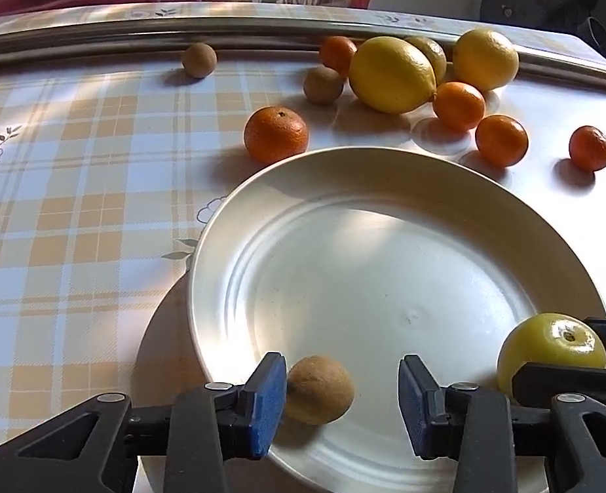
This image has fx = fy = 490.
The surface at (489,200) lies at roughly 26 cm from the camera.
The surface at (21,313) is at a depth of 20 cm.
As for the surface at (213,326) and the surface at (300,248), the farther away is the surface at (300,248).
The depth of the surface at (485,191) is 26 cm.
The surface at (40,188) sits 25 cm from the camera.
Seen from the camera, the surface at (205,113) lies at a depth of 32 cm.
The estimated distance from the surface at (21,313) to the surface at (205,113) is 18 cm.
